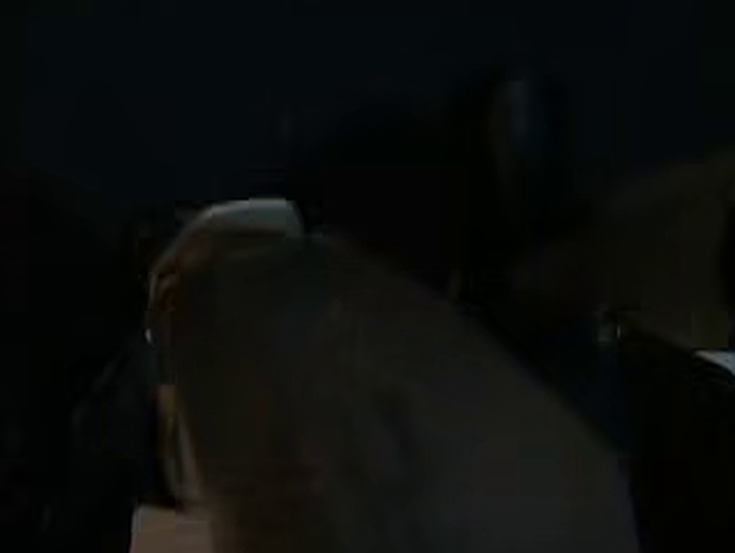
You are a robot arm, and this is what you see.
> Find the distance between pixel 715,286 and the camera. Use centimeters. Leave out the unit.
39.8
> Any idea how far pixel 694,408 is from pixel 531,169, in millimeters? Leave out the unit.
572
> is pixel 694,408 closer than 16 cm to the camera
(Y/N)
Y
